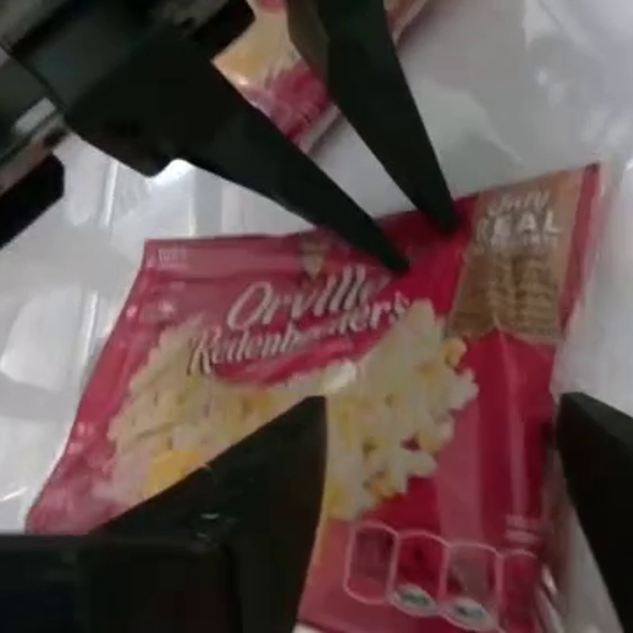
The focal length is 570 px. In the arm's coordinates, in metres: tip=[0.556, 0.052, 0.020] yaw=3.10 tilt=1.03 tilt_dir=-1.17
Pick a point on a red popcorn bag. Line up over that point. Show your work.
Red popcorn bag: at (268, 322)
Going straight down, the gripper lands at: (455, 424)
Gap right in the image ≈ -0.047 m
Gap up in the image ≈ 0.035 m
Image right, in the arm's axes = (cos(yaw), sin(yaw)) = (cos(3.10), sin(3.10)) = (-0.999, 0.042)
Image up, in the arm's axes = (-sin(yaw), cos(yaw)) = (-0.042, -0.999)
Move = gap right × image right + gap up × image up = -0.047 × (-0.999, 0.042) + 0.035 × (-0.042, -0.999) = (0.045, -0.037) m
New position = tip + move = (0.556, 0.052) + (0.045, -0.037) = (0.601, 0.015) m
Length of the move = √(0.045² + (-0.037)²) = 0.058 m
Lined up to begin with (within 0.02 m)? 0.058 ≥ 0.02, so no
